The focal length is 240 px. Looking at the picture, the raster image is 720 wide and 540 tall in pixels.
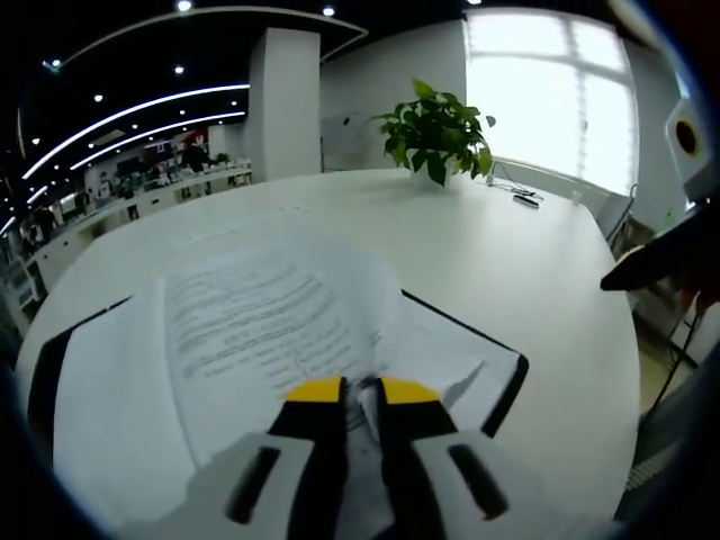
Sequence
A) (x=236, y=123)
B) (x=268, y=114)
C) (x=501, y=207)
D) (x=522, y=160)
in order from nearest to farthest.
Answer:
(x=501, y=207), (x=522, y=160), (x=268, y=114), (x=236, y=123)

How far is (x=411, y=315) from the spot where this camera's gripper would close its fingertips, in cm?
6.8

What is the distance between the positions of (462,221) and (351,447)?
41.5 cm

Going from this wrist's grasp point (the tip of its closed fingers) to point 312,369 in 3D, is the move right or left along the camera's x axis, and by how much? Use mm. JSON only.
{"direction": "left", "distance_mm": 32}

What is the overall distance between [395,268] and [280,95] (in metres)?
2.828

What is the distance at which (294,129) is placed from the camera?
2.348 meters

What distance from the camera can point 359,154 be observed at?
2924 millimetres

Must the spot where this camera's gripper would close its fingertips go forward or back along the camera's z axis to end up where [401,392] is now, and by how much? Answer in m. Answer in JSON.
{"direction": "back", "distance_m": 0.028}

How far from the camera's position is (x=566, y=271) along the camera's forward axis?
0.805 ft

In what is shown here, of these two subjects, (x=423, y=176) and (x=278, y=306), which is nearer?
(x=278, y=306)

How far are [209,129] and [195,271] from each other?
23.308 ft

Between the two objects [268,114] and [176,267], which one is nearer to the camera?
[176,267]

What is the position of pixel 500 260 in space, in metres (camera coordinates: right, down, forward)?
(0.178, -0.012, 0.270)

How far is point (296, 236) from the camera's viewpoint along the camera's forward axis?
0.322 meters

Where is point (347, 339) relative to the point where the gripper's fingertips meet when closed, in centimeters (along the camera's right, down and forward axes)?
(-1.3, -1.4, 3.3)

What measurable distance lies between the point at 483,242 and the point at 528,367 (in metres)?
0.234

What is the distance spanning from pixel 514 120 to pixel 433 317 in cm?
235.3

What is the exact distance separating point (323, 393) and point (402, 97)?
3042 millimetres

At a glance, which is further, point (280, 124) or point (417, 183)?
point (280, 124)

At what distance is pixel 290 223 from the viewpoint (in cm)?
38.7

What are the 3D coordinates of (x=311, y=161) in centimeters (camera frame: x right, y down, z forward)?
(-63.9, -135.3, 268.6)

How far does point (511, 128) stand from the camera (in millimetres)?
1567

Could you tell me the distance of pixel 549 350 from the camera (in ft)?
0.447

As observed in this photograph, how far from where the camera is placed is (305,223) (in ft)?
1.254

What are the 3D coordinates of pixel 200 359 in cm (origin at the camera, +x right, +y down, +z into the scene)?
(-10.8, 6.0, 12.3)

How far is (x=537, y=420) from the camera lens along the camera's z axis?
0.091m

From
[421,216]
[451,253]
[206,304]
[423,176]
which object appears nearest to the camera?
[206,304]
